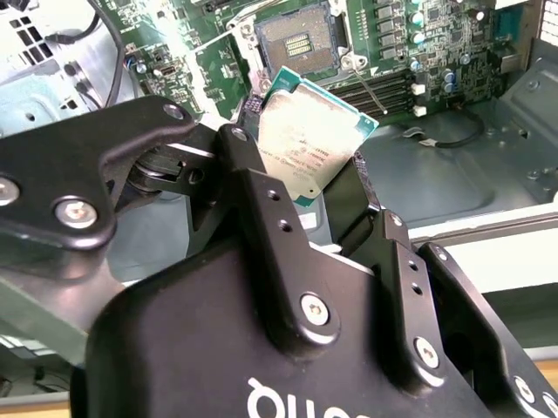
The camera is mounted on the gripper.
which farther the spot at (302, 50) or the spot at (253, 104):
The spot at (302, 50)
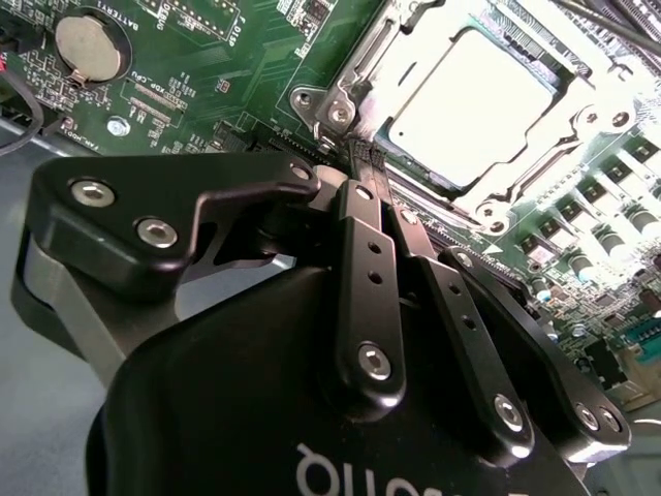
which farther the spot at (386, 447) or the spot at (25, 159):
The spot at (25, 159)
